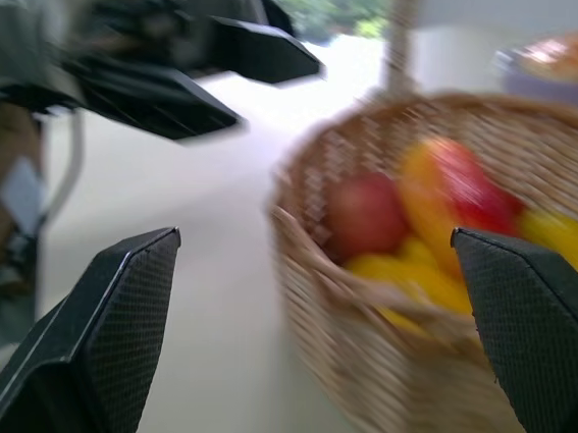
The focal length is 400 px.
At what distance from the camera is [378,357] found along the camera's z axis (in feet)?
0.483

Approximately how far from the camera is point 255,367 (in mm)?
224

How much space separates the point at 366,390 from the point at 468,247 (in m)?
0.101

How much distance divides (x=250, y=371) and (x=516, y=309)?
0.568ft

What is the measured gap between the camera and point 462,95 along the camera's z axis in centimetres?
26.2

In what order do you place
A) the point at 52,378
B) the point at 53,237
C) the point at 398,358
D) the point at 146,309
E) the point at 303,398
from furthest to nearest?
1. the point at 53,237
2. the point at 303,398
3. the point at 398,358
4. the point at 146,309
5. the point at 52,378

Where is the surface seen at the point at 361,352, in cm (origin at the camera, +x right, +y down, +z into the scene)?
(2.8, 5.2, 15.4)

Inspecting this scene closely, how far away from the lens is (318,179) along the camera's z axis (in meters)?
0.250

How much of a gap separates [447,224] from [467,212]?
13 mm

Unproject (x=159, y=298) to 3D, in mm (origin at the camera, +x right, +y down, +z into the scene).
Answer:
(-28, 18, 86)

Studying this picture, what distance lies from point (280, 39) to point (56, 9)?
9.9 cm

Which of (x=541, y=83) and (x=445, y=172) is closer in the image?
(x=445, y=172)

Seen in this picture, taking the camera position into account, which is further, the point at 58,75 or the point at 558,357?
the point at 58,75

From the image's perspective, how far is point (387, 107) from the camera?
0.263 metres

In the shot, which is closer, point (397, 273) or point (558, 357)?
point (558, 357)

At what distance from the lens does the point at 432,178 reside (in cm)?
23.3

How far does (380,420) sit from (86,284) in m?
0.159

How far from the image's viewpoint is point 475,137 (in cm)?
27.6

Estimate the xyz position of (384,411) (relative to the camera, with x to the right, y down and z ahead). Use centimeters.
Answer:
(4.1, 8.4, 17.2)

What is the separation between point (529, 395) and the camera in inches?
2.83

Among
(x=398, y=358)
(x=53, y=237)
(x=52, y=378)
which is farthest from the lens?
(x=53, y=237)

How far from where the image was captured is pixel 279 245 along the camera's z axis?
17.2cm
